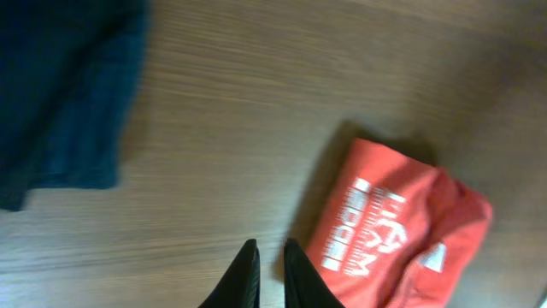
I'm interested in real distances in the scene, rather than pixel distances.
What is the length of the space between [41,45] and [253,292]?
0.198 meters

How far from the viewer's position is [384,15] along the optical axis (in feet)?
0.922

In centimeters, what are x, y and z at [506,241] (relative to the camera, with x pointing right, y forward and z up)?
(36.0, 42.6, -13.5)

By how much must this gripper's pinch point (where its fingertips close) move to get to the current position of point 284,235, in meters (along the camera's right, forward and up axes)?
(0.011, 0.212, -0.056)

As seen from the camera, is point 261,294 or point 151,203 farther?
point 261,294

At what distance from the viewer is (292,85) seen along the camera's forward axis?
271 millimetres

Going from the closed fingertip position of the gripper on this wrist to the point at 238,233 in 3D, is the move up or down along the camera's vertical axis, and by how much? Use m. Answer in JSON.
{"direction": "down", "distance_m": 0.049}

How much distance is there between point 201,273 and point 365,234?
0.596 feet

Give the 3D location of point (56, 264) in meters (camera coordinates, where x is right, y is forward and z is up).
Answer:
(-0.196, 0.247, -0.099)

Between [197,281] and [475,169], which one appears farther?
[475,169]

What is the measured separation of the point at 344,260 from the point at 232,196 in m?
0.145

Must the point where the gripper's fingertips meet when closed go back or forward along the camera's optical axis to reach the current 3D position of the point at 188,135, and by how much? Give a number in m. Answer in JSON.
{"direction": "forward", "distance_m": 0.158}

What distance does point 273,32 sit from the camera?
254mm

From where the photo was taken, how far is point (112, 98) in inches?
8.37

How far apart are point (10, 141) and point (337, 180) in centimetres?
27.7

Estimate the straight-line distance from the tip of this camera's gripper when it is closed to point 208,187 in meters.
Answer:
0.186

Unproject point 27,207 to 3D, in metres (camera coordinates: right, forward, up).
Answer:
(-0.207, 0.230, -0.044)

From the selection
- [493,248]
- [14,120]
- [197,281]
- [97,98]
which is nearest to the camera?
[14,120]

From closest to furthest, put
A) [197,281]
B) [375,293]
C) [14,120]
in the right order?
[14,120]
[197,281]
[375,293]

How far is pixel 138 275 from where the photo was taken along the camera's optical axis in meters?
0.270

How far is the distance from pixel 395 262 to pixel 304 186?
161 mm

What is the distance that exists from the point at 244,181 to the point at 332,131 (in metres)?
0.107

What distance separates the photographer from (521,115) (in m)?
0.371

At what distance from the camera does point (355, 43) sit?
27.9 cm

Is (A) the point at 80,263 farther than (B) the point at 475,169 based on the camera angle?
No

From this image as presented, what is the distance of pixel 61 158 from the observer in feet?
0.654

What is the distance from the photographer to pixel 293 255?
0.080 m
